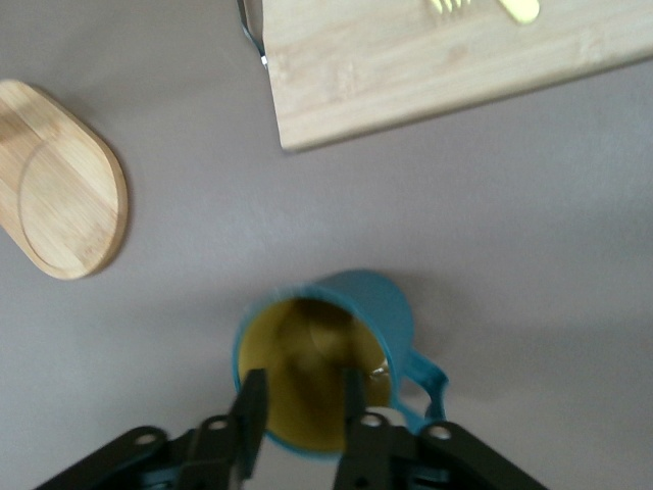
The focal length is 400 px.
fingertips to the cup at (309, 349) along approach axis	9cm
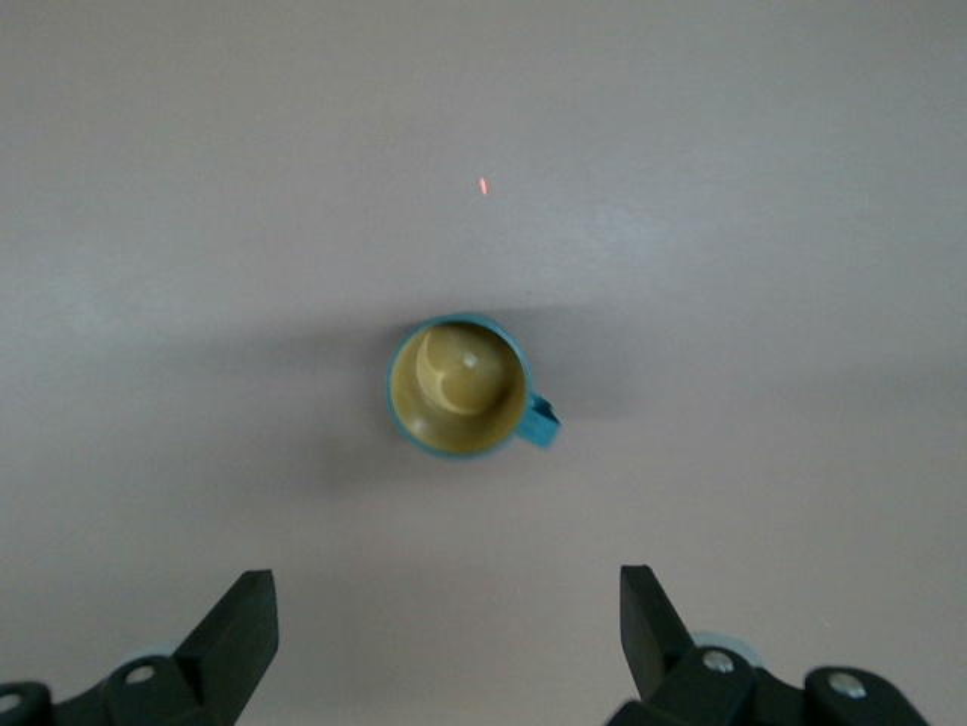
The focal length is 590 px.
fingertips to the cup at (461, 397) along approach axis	26cm
